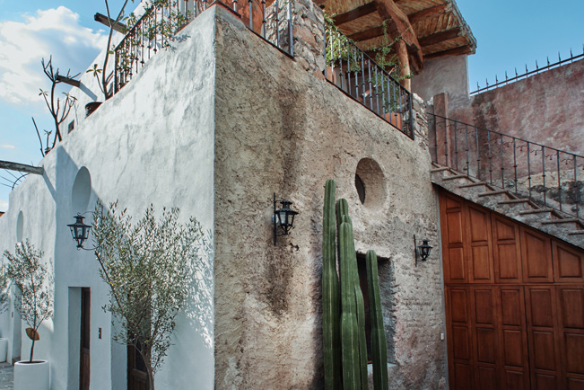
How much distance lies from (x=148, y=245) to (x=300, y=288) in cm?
154

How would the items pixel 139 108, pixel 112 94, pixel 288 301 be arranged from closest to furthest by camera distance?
pixel 288 301 < pixel 139 108 < pixel 112 94

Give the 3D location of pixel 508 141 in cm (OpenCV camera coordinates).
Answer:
(413, -101, 812)

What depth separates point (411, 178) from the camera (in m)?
6.61

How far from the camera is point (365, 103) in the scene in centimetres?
670

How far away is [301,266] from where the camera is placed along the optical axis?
440 centimetres

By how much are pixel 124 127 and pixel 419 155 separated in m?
4.41

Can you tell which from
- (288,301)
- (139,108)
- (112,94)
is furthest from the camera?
(112,94)

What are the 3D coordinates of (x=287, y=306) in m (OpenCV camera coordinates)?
(-0.04, 1.10, 4.16)

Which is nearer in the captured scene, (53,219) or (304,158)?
(304,158)

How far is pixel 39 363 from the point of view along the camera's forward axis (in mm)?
6889

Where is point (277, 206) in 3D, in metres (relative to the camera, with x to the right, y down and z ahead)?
(-0.14, 0.12, 4.25)

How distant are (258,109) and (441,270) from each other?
4332 millimetres

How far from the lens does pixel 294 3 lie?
520 centimetres

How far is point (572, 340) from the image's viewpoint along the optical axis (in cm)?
560

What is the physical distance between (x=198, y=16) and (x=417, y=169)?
407cm

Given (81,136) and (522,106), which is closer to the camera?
(81,136)

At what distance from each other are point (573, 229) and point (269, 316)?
14.7 ft

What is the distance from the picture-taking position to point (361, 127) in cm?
578

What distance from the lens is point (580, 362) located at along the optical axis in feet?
18.0

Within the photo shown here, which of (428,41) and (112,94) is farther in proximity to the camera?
(428,41)

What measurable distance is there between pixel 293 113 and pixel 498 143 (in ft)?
17.5

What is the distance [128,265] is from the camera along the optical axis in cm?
385
